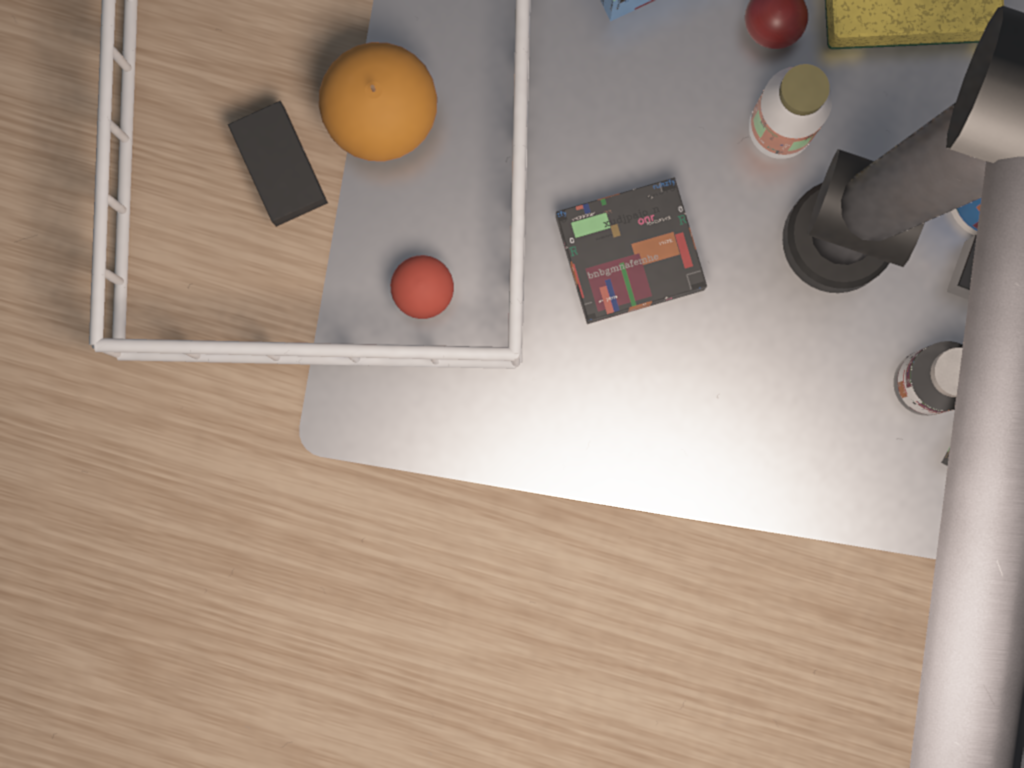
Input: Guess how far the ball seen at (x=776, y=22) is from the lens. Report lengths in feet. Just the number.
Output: 4.3
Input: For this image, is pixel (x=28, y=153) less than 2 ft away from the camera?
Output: Nope.
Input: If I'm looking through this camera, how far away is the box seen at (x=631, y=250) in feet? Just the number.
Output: 4.3
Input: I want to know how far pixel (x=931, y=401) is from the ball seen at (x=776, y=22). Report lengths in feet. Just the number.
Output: 0.9
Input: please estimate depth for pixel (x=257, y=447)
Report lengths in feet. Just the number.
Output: 4.4
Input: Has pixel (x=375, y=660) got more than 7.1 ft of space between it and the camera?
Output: Nope.
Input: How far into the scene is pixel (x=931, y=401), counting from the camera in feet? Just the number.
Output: 4.1
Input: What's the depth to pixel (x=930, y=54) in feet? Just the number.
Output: 4.4
